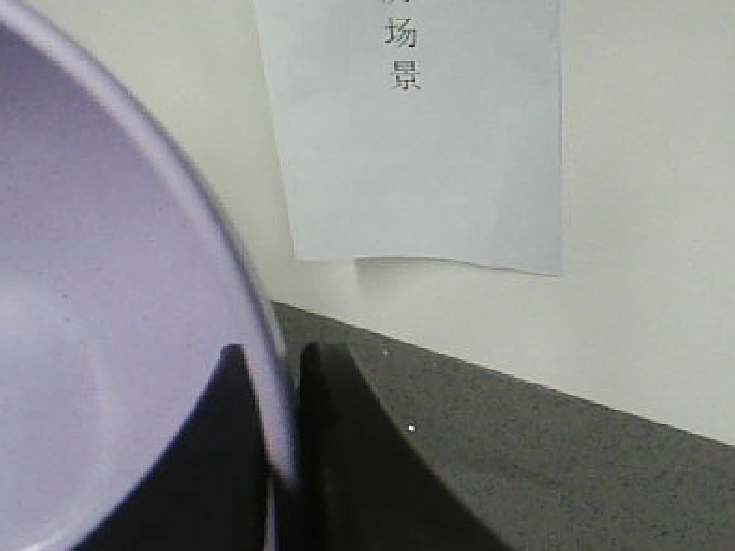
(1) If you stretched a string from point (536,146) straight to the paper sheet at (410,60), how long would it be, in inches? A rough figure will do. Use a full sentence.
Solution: The distance separating point (536,146) and the paper sheet at (410,60) is roughly 4 inches.
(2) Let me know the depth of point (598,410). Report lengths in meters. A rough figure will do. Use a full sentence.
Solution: Measured from the camera, point (598,410) is 0.73 meters away.
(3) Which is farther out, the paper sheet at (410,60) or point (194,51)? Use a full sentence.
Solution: Between point (194,51) and the paper sheet at (410,60), the one that lies farther from the camera is point (194,51).
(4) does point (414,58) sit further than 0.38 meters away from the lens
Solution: yes
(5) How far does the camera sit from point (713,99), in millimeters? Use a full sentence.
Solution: The z-distance from the camera to point (713,99) is 563 millimeters.
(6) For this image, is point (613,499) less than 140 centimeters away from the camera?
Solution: yes
